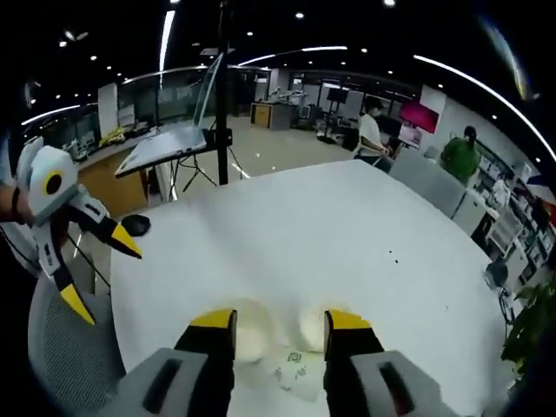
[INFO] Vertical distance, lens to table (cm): 28.7
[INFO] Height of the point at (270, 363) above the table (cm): 5.5
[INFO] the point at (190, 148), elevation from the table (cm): 15.5
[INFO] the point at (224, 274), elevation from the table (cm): 0.0
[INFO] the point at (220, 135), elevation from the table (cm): 14.3
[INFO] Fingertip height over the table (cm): 16.4
